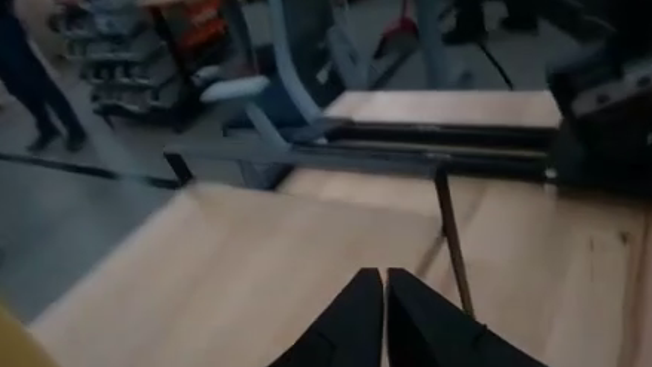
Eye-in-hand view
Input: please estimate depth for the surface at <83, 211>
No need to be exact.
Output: Approx. 2.4 m.
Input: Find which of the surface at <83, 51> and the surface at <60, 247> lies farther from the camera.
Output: The surface at <83, 51>.
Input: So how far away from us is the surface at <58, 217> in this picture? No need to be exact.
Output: Approx. 2.4 m.
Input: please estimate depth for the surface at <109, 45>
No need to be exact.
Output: Approx. 2.9 m.
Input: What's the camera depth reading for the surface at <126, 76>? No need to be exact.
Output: Approx. 3.0 m.
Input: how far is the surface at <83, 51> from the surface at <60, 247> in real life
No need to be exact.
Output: Approx. 1.4 m.
